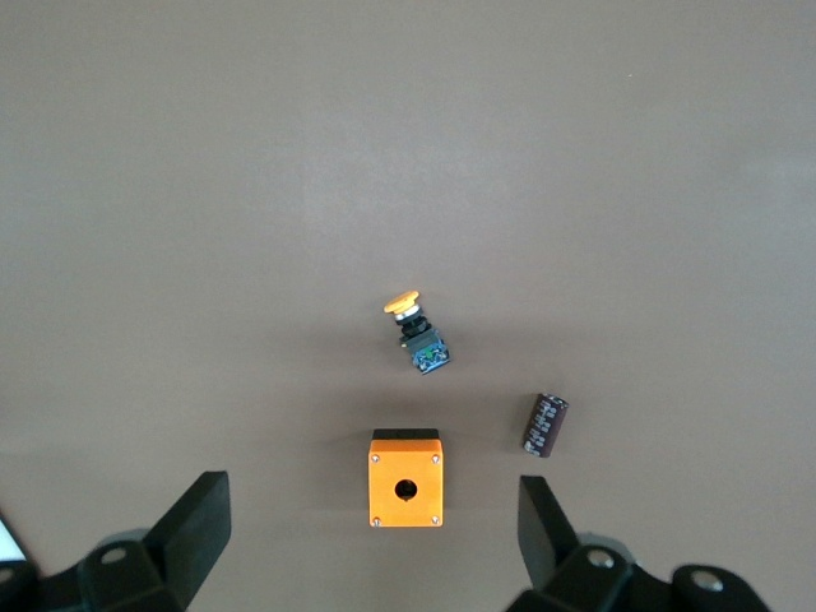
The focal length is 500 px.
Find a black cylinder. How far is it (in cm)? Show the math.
Pixel: (545, 423)
Edge pixels: (534, 455), (554, 396)
Span in the image = sqrt((554 - 534)^2 + (455 - 396)^2) = 62 px
True span ≈ 6.6 cm
Distance = focal length * true span / span in the image = 500 * 6.6 / 62 = 53.2 cm
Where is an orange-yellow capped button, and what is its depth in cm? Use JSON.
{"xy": [418, 332], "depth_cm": 49.8}
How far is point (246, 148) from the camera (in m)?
0.499
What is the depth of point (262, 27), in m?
0.484
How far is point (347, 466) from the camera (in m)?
0.543
